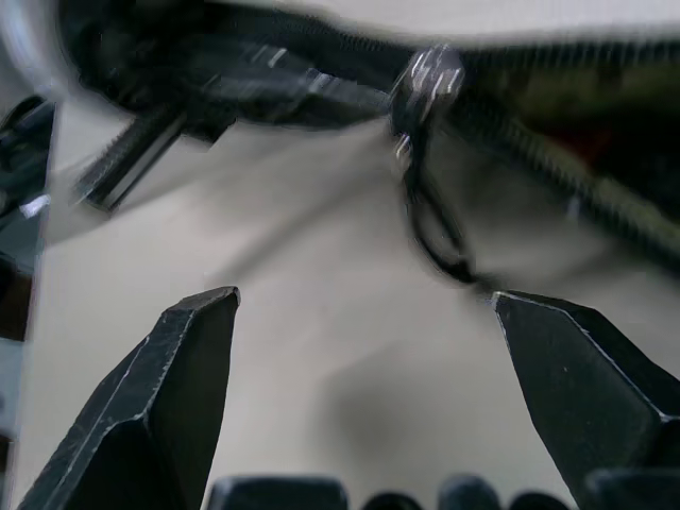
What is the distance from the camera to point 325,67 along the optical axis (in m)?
0.103

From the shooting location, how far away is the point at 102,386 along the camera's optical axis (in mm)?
62

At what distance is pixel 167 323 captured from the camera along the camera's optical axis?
7.2cm

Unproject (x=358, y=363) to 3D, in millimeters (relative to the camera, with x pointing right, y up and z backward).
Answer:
(7, -34, -129)

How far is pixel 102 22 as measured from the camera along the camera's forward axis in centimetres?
11.5

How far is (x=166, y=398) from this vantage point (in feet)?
0.203

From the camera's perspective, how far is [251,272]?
17.3cm

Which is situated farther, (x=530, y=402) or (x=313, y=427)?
(x=313, y=427)

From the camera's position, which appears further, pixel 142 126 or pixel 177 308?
pixel 142 126

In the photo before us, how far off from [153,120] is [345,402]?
4.10 inches

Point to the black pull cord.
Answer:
(429, 227)

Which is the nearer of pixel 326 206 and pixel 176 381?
pixel 176 381

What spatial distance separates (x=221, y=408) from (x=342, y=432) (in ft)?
0.145

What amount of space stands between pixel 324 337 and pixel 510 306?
63mm

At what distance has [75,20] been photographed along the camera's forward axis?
11.4 cm

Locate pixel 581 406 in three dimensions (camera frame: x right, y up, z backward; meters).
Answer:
(0.042, -0.026, -0.071)

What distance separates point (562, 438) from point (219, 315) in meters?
0.070

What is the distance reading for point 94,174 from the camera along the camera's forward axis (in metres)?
0.121
